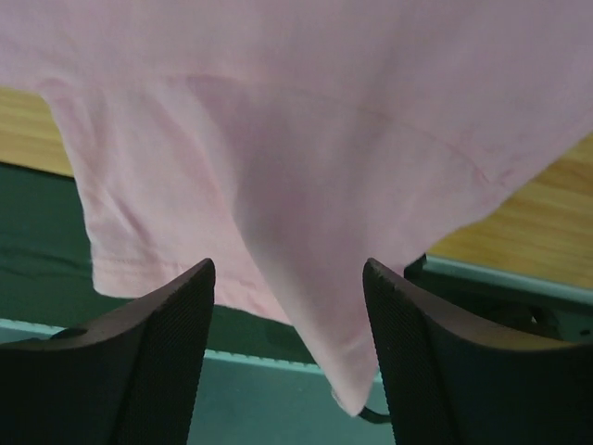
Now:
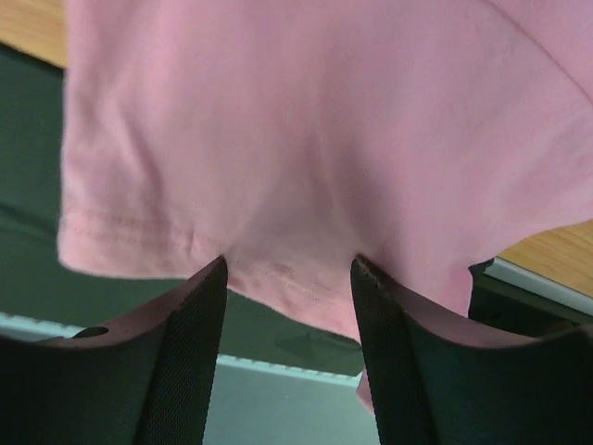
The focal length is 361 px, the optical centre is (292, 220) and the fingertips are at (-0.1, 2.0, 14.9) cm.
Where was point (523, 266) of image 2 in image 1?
[462, 261]
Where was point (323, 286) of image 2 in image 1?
[279, 292]
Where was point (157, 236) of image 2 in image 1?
[151, 268]
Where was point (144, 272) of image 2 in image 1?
[146, 292]
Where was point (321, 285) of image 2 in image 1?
[276, 292]
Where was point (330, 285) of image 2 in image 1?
[284, 291]
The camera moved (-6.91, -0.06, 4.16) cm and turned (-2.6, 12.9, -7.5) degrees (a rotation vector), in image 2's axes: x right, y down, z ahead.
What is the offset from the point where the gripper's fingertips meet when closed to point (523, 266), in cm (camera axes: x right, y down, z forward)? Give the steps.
Match in image 1: (462, 261)
Lens distortion: small
With the camera's turn undone = (462, 261) rotated by (2.6, -12.9, 7.5) degrees = (365, 257)
Disparity in x = 365 − 523 = -158 px
Pixels from centre = 365 − 292 = 73 px
Depth = (focal length × move right − pixels from centre × move ahead) ÷ disparity = (361 × (-6.91) − 73 × 4.16) ÷ (-158) = (-2494.51 − 303.68) ÷ (-158) = -2798.19 ÷ (-158) = 17.7 cm
Right of the camera ≈ 11.5 cm
Down from the camera ≈ 2.3 cm
From the fingertips = (right, down, depth) − fingertips = (11.5, 2.3, 17.7) − (-0.1, 2.0, 14.9) = (11.6, 0.3, 2.8) cm
Would closing now pinch that exact spot? no
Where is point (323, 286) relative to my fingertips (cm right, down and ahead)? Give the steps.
Match in image 1: (279, 292)
Lens distortion: small
With the camera's turn undone = (279, 292) rotated by (2.6, -12.9, 7.5) degrees = (188, 270)
Disparity in x = 188 − 323 = -135 px
Pixels from centre = 188 − 292 = -104 px
Depth = (focal length × move right − pixels from centre × move ahead) ÷ disparity = (361 × (-6.91) − (-104) × 4.16) ÷ (-135) = (-2494.51 − (-432.64)) ÷ (-135) = -2061.87 ÷ (-135) = 15.3 cm
Right of the camera = (x − centre x) × depth ÷ focal length = (323 − 292) × 15.3 ÷ 361 = 1.3 cm
Down from the camera = (y − centre y) × depth ÷ focal length = (286 − 220) × 15.3 ÷ 361 = 2.8 cm
From the fingertips = (right, down, depth) − fingertips = (1.3, 2.8, 15.3) − (-0.1, 2.0, 14.9) = (1.4, 0.8, 0.4) cm
Would closing now pinch that exact spot? yes
